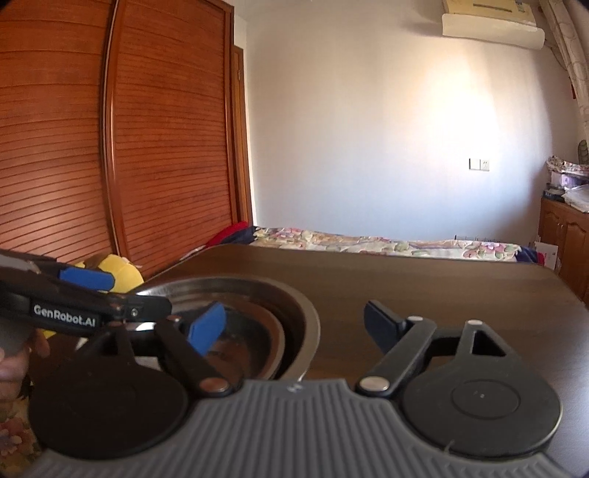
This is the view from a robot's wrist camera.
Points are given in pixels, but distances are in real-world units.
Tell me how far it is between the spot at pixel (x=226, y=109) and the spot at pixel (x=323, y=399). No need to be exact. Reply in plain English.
distance from the spot at pixel (x=226, y=109) to the spot at pixel (x=323, y=399) is roughly 58 in

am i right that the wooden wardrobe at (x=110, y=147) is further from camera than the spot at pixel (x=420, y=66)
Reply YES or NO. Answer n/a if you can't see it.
NO

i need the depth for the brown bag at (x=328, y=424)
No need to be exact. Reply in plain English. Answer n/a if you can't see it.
n/a

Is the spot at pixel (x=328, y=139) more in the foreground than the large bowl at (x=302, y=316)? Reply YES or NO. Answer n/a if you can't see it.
NO

